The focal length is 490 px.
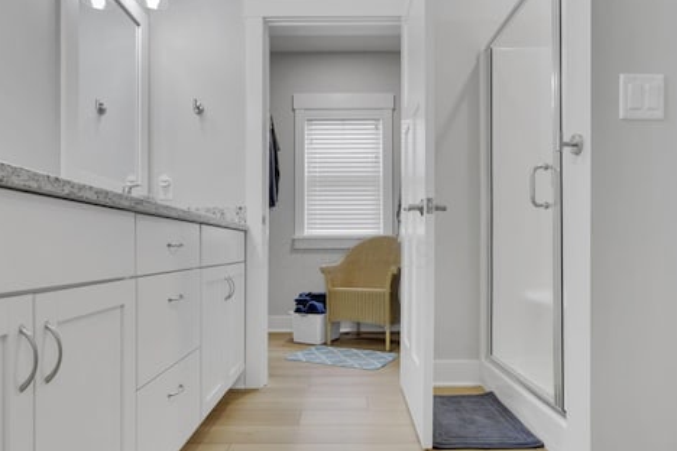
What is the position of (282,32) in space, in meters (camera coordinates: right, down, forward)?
(-0.44, -1.52, 3.98)

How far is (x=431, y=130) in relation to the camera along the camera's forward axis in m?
1.79

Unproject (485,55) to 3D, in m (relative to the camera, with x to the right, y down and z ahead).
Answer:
(0.77, -0.89, 2.63)

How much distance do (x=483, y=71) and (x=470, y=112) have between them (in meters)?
0.21

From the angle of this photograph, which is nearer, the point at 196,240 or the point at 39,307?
the point at 39,307

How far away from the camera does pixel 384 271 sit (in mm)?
3951

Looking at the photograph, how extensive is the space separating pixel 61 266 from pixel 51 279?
4 centimetres

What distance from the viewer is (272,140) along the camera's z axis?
396cm

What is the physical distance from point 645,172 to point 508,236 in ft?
3.59

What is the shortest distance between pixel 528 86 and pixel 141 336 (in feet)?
6.03

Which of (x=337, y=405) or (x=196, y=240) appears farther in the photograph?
(x=337, y=405)

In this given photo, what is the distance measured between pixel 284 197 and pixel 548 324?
2.94m

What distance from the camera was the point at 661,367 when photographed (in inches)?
47.7

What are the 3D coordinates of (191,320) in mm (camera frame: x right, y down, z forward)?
(-493, 319, 1624)

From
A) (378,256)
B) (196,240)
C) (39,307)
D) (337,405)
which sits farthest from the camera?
(378,256)

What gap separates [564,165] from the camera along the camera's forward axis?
137cm

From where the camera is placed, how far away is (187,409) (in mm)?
1556

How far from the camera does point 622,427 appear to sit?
1.20 metres

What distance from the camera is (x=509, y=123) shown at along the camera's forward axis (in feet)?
7.66

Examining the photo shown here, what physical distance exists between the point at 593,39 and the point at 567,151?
10.8 inches

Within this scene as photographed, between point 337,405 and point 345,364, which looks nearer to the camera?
point 337,405

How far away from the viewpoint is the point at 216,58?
260 centimetres

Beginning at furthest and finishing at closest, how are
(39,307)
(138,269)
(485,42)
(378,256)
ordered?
(378,256) → (485,42) → (138,269) → (39,307)
